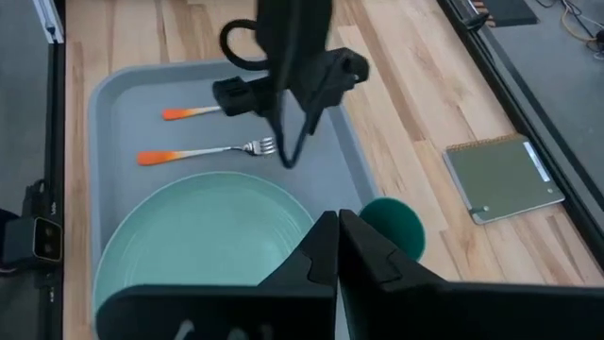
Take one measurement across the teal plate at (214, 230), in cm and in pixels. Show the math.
Real size ≈ 23.7 cm
Edge pixels: (105, 249), (310, 216)
Size in pixels = sqrt((310 - 105)^2 + (249 - 216)^2) = 208 px
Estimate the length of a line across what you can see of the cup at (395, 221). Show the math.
Real size ≈ 7.3 cm
Edge pixels: (371, 202), (425, 245)
Size in pixels = sqrt((425 - 371)^2 + (245 - 202)^2) = 69 px
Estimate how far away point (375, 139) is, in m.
0.504
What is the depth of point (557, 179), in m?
0.516
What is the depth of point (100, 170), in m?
0.382
